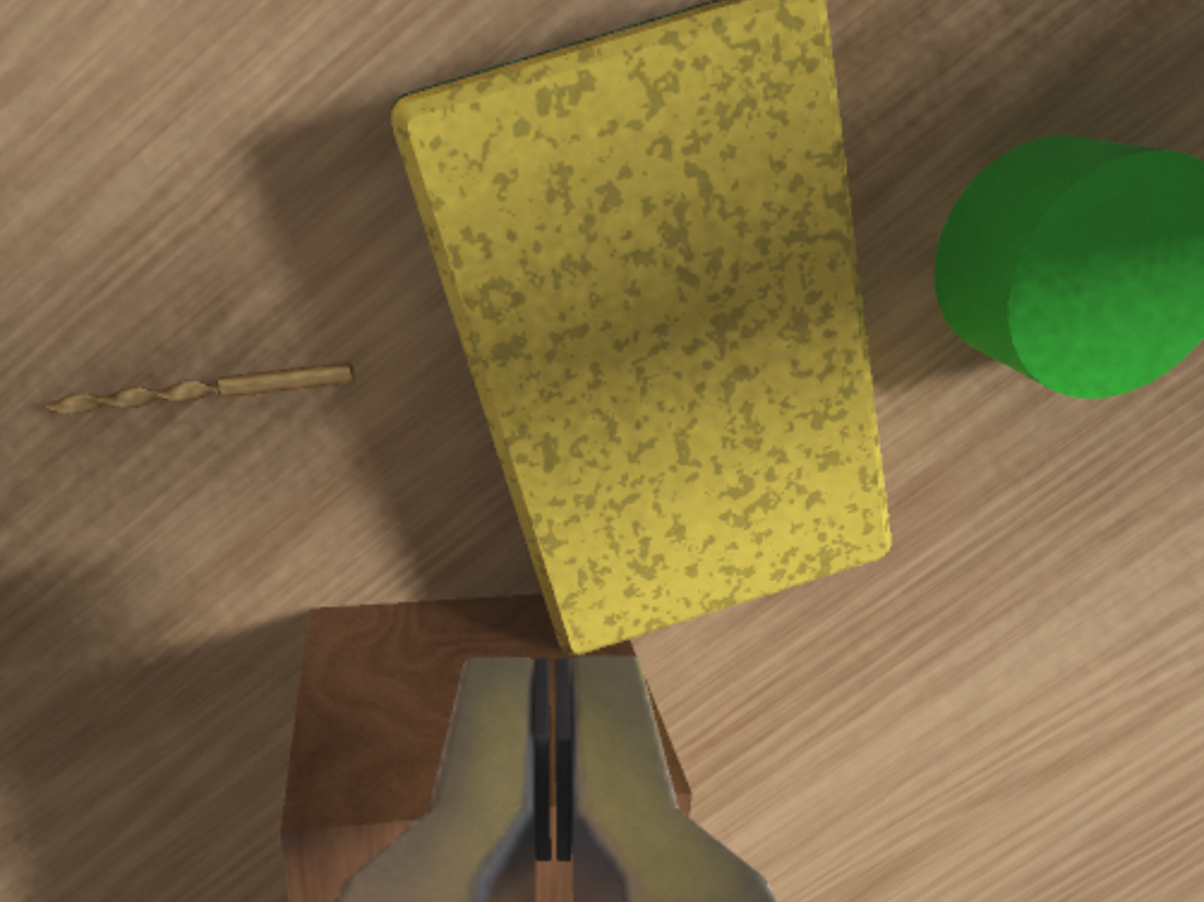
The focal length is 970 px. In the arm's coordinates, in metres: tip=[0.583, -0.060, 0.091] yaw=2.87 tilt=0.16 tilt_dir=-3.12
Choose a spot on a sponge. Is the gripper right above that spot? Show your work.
Sponge: pixel (663, 308)
Going straight down, the gripper lands at: (499, 504)
Gap right in the image ≈ 0.024 m
Gap up in the image ≈ 0.044 m
Image right, in the arm's axes = (cos(yaw), sin(yaw)) = (cos(2.87), sin(2.87)) = (-0.963, 0.268)
Image up, in the arm's axes = (-sin(yaw), cos(yaw)) = (-0.268, -0.963)
Move = gap right × image right + gap up × image up = 0.024 × (-0.963, 0.268) + 0.044 × (-0.268, -0.963) = (-0.035, -0.036) m
Target = tip + move = (0.583, -0.060) + (-0.035, -0.036) = (0.548, -0.096) m
Distance to move = √((-0.035)² + (-0.036)²) = 0.050 m
Lined up (within 0.02 m)? 0.050 ≥ 0.02, so no
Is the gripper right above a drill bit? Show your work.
Drill bit: pixel (202, 389)
Going straight down, the gripper lands at: (499, 504)
Gap right in the image ≈ -0.052 m
Gap up in the image ≈ 0.028 m
Image right, in the arm's axes = (cos(yaw), sin(yaw)) = (cos(2.87), sin(2.87)) = (-0.963, 0.268)
Image up, in the arm's axes = (-sin(yaw), cos(yaw)) = (-0.268, -0.963)
Move = gap right × image right + gap up × image up = -0.052 × (-0.963, 0.268) + 0.028 × (-0.268, -0.963) = (0.043, -0.041) m
Target = tip + move = (0.583, -0.060) + (0.043, -0.041) = (0.626, -0.101) m
Distance to move = √(0.043² + (-0.041)²) = 0.059 m
Lined up (within 0.02 m)? 0.059 ≥ 0.02, so no
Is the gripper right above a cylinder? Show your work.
Cylinder: pixel (1090, 262)
Going straight down, the gripper lands at: (499, 504)
Gap right in the image ≈ 0.097 m
Gap up in the image ≈ 0.049 m
Image right, in the arm's axes = (cos(yaw), sin(yaw)) = (cos(2.87), sin(2.87)) = (-0.963, 0.268)
Image up, in the arm's axes = (-sin(yaw), cos(yaw)) = (-0.268, -0.963)
Move = gap right × image right + gap up × image up = 0.097 × (-0.963, 0.268) + 0.049 × (-0.268, -0.963) = (-0.107, -0.021) m
Target = tip + move = (0.583, -0.060) + (-0.107, -0.021) = (0.476, -0.081) m
Distance to move = √((-0.107)² + (-0.021)²) = 0.109 m
Lined up (within 0.02 m)? 0.109 ≥ 0.02, so no
